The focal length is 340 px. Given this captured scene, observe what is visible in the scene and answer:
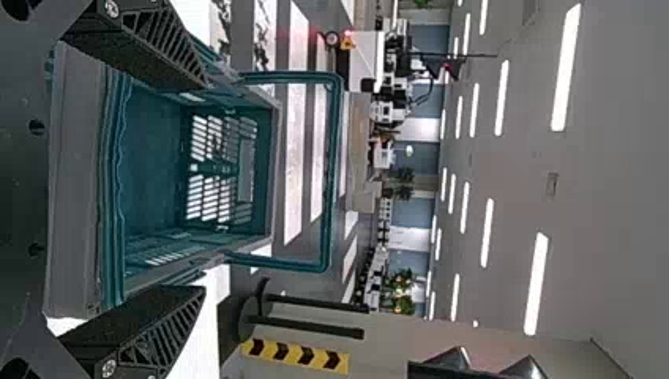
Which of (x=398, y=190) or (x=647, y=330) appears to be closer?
(x=647, y=330)

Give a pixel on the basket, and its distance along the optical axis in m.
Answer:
(78, 182), 0.200 m

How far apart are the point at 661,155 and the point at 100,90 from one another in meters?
3.005

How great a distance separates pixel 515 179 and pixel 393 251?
292.38 inches

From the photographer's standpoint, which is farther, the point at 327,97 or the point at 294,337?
the point at 327,97

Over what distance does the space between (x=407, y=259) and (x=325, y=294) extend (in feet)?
22.552

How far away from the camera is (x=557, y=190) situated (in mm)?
3554

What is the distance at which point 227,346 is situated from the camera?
2297 millimetres

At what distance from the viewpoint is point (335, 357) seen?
2.388 m

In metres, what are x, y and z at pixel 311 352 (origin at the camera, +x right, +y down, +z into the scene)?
(-0.164, 1.173, 2.422)

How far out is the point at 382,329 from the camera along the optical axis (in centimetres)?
279.7

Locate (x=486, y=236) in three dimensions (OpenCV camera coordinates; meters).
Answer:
(2.725, 0.865, 6.114)

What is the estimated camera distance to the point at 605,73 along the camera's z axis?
9.462 feet

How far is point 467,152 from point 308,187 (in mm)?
5841

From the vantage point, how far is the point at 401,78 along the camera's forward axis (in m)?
9.502

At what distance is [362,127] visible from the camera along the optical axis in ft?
24.357

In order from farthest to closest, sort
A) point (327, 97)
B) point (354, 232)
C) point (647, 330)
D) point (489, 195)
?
point (354, 232)
point (489, 195)
point (327, 97)
point (647, 330)

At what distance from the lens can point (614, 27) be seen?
9.271 feet
